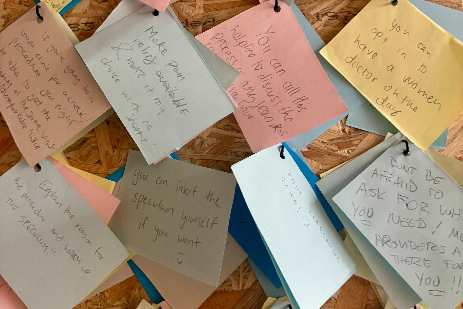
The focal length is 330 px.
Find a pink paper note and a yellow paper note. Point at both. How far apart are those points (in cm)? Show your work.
Pink paper note: at (89, 191), depth ≈ 30.0 cm
Yellow paper note: at (89, 176), depth ≈ 30.4 cm
Offset across the image ≈ 1.4 cm
Depth offset = 30.4 − 30.0 = 0.4 cm
Total distance = √(offset across the image² + depth offset²) = √(1.4² + 0.4²) = 1.5 cm
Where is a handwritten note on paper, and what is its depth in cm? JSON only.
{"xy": [156, 81], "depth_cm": 26.5}
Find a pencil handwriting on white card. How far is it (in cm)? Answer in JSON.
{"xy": [175, 215], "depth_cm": 29.6}
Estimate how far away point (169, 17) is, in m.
0.266
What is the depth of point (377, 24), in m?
0.267
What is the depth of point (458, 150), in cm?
28.3
